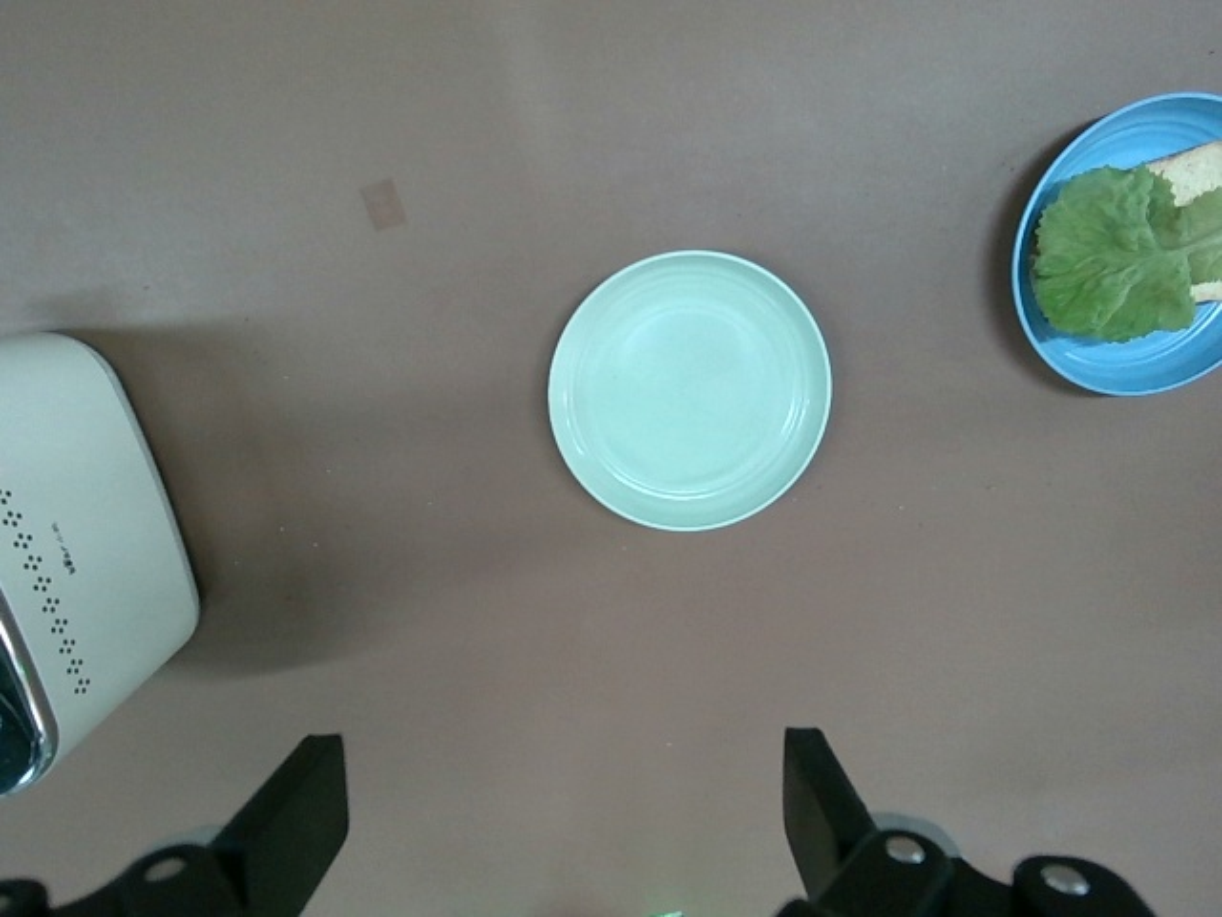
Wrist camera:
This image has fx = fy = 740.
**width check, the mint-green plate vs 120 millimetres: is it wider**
yes

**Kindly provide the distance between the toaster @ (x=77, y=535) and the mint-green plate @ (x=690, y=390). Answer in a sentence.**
The Euclidean distance from the toaster to the mint-green plate measures 400 millimetres.

